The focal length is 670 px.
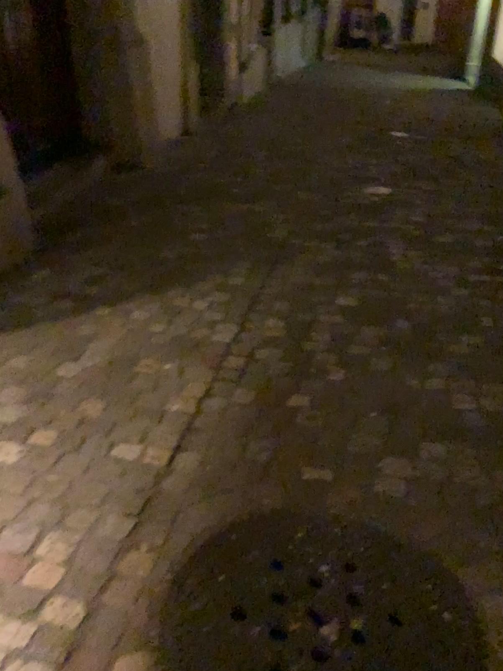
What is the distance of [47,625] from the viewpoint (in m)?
1.44

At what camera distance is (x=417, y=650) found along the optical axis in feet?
4.62

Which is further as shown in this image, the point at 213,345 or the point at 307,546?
the point at 213,345

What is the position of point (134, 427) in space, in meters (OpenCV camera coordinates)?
(-0.37, 0.29, 2.12)

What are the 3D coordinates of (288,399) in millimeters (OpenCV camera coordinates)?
(127, 219, 2293)

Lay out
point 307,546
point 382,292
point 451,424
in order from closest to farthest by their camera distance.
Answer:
1. point 307,546
2. point 451,424
3. point 382,292

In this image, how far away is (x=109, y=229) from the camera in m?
3.77

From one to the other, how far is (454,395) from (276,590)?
3.49 feet

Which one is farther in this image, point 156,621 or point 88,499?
point 88,499

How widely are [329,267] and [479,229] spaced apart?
1.22 meters

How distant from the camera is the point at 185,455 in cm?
201

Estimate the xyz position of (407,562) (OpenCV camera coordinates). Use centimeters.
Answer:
(39, 56, 164)

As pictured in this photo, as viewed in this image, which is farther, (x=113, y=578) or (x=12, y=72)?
(x=12, y=72)

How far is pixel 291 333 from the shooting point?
2732 mm

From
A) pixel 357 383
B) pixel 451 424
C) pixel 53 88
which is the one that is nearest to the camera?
pixel 451 424

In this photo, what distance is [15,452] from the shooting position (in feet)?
6.45

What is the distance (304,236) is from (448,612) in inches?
104

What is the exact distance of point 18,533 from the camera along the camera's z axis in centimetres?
168

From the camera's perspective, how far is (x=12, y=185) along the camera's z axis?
3.12 metres

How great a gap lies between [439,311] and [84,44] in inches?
114

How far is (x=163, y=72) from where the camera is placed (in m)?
4.94

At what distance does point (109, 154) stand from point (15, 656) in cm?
392

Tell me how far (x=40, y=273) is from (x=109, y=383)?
3.51 feet
